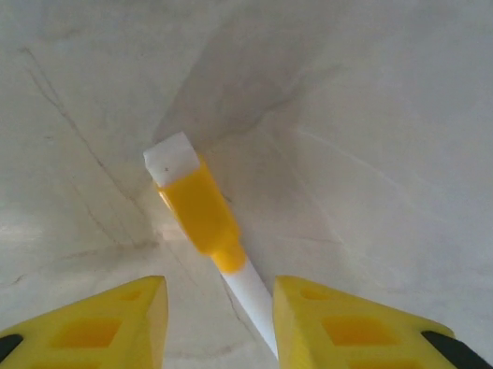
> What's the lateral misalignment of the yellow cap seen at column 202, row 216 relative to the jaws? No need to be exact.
4 mm to the left
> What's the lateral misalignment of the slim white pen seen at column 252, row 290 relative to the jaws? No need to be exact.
10 mm to the right
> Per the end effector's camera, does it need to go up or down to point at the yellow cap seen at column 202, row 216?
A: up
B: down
A
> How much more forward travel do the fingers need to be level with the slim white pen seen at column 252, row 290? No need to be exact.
14 mm
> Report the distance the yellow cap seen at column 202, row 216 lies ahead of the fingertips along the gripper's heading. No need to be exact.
7 mm
